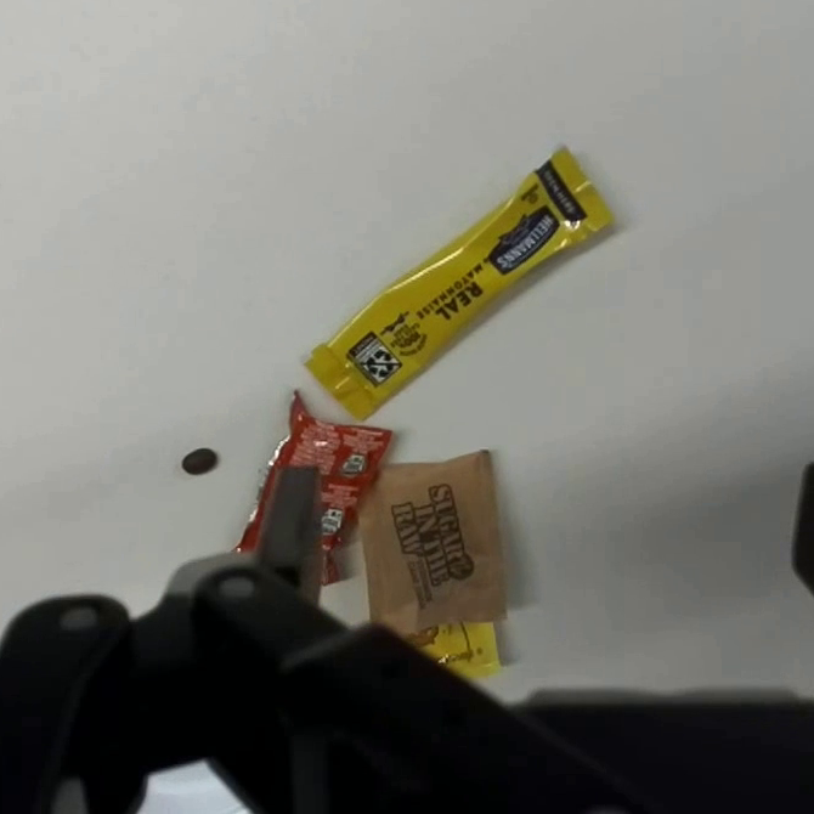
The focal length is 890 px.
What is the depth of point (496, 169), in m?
0.282
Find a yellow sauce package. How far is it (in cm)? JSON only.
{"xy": [399, 332], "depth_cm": 28.9}
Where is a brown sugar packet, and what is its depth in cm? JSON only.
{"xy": [431, 508], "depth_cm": 30.6}
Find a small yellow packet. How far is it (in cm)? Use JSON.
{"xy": [458, 645], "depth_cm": 32.5}
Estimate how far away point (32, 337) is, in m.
0.283
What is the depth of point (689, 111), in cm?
28.3
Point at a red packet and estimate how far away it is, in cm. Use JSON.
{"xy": [334, 447], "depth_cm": 29.4}
